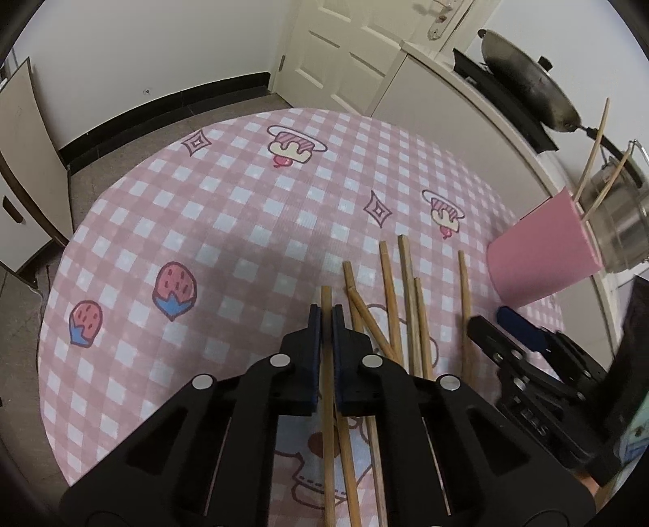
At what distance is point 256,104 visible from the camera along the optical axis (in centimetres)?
127.9

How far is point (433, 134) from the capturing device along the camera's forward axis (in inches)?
16.52

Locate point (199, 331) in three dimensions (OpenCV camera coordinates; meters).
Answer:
(-0.066, 0.042, 0.113)

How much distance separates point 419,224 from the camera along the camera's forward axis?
0.199 m

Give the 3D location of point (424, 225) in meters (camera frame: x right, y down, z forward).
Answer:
(0.083, -0.021, 0.201)

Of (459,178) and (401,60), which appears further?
(401,60)

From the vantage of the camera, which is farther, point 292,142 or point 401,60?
point 401,60

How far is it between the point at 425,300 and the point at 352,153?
0.139 meters

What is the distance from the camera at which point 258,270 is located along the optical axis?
0.458ft

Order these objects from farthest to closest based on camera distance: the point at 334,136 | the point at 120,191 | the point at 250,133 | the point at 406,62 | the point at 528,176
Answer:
1. the point at 406,62
2. the point at 528,176
3. the point at 334,136
4. the point at 250,133
5. the point at 120,191

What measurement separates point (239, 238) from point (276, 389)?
9.7cm

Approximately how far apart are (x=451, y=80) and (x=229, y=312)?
0.479 m

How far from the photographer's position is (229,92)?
4.039 ft

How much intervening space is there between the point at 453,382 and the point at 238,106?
1559mm

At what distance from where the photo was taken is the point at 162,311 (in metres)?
0.110

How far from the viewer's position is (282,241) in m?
0.152

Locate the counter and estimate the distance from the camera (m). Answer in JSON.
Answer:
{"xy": [227, 170], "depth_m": 0.162}

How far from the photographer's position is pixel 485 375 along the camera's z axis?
15.5cm
